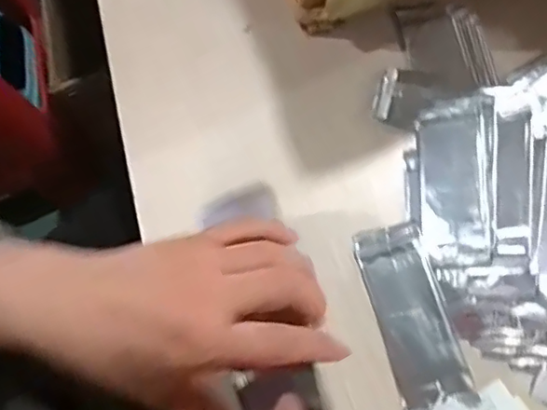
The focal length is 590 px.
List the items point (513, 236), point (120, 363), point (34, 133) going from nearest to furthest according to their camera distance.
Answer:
1. point (120, 363)
2. point (513, 236)
3. point (34, 133)

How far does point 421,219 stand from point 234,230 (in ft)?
0.512

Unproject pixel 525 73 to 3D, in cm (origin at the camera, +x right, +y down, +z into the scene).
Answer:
(20.2, -10.6, 45.1)

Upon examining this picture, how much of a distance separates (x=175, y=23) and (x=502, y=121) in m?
0.278

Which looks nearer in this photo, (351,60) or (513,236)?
(513,236)

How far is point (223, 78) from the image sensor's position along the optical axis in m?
0.495

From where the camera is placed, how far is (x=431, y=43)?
1.510 feet

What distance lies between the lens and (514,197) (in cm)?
38.9

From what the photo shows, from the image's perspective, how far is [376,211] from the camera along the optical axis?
429mm

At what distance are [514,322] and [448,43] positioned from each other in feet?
0.734

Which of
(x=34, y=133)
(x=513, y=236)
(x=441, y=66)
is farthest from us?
(x=34, y=133)

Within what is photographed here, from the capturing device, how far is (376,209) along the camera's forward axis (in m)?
0.429

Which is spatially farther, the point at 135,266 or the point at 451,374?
the point at 451,374

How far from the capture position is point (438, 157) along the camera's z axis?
424 millimetres

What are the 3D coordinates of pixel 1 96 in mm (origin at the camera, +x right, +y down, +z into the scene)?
(-347, -140, 801)

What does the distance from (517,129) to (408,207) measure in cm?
9.6

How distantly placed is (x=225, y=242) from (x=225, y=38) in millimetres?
233

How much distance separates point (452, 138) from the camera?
1.382ft

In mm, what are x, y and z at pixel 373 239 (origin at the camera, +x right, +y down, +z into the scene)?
(73, 25, 423)

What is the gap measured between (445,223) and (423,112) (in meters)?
0.088

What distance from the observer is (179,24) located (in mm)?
502

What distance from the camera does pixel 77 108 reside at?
84.9 cm

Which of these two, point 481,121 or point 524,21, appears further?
point 524,21
